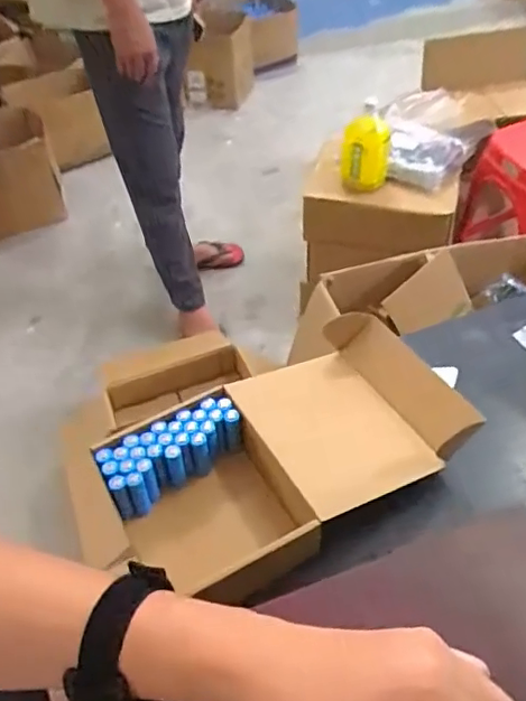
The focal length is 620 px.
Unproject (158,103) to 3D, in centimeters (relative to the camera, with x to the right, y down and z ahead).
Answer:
(-22.9, -54.4, 135.0)

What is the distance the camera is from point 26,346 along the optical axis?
5.437 feet

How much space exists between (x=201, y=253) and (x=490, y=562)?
163.7cm

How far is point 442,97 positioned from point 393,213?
440 mm

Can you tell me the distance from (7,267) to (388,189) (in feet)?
3.61

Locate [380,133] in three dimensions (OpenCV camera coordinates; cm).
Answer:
(27.1, -50.0, 142.7)

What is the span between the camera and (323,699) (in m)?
0.27

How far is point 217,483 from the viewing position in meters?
0.56

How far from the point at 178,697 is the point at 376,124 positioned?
1.34 meters

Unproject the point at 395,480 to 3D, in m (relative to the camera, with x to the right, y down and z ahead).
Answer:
(0.113, 0.111, 0.537)

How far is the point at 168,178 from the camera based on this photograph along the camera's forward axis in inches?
58.79

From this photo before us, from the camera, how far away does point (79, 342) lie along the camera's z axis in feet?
5.49

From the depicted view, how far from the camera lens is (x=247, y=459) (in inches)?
22.35

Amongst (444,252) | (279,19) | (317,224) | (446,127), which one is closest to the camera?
(444,252)

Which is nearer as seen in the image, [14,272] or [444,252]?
[444,252]

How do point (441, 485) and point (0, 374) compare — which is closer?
point (441, 485)

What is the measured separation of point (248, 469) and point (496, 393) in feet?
0.89

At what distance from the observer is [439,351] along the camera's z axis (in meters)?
0.69

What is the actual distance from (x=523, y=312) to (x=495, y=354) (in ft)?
0.19

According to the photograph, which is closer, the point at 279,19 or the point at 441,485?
the point at 441,485

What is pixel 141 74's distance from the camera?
1267mm

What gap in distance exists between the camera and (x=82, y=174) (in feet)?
7.04

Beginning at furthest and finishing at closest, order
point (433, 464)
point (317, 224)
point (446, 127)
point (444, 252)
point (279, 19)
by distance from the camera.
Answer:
point (279, 19), point (446, 127), point (317, 224), point (444, 252), point (433, 464)
